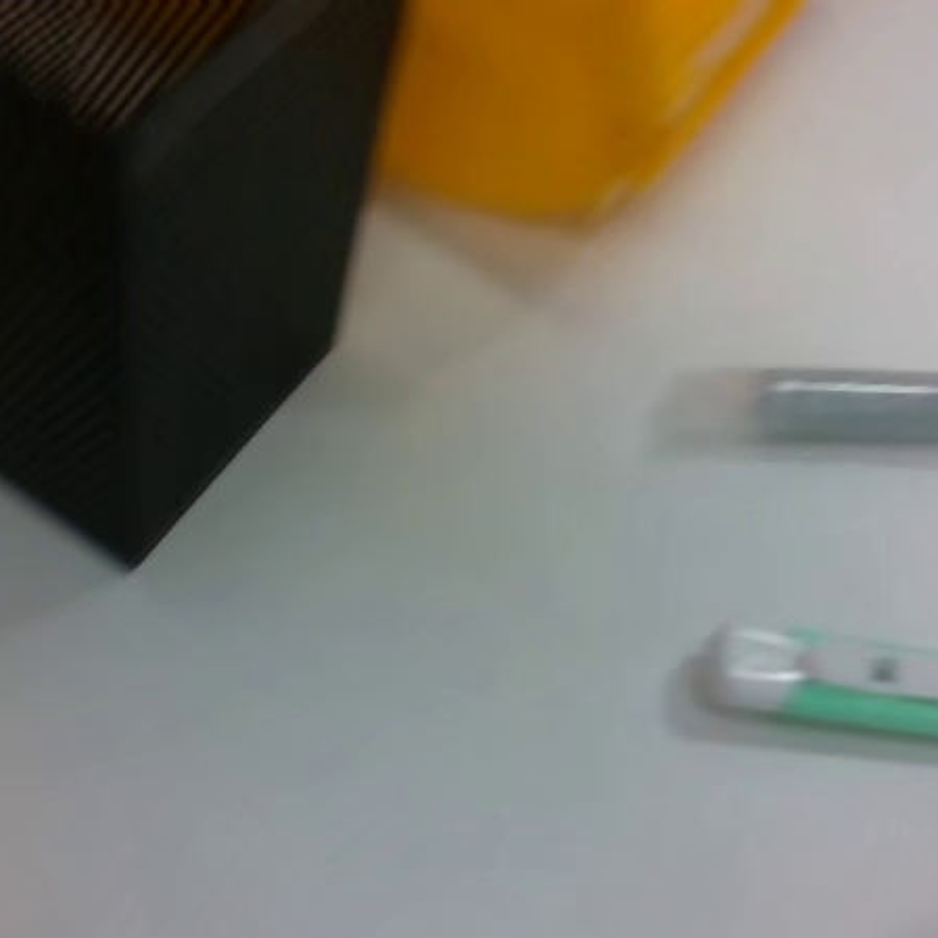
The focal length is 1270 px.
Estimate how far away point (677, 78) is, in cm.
24.1
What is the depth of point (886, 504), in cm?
27.8
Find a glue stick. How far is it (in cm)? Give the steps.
Location: (876, 406)
Edge pixels: (866, 439), (868, 372)
Span in pixels = sqrt((868 - 866)^2 + (439 - 372)^2) = 67 px
Real span ≈ 1.6 cm
Depth = focal length * real span / span in pixels = 1270 * 1.6 / 67 = 30.3 cm
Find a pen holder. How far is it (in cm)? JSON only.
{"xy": [120, 270], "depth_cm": 17.7}
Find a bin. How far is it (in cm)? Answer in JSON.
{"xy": [579, 105], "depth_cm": 24.8}
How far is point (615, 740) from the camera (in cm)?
24.6
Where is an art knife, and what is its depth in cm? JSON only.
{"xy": [840, 688], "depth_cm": 24.6}
